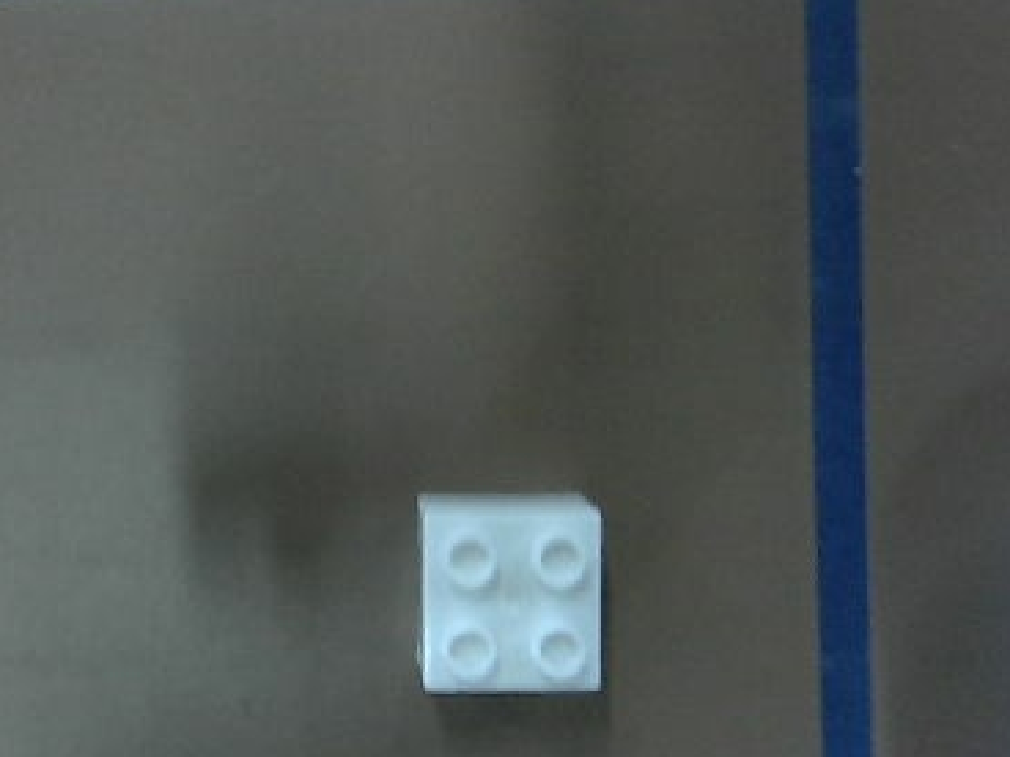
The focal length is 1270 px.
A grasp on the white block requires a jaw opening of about 30 millimetres.
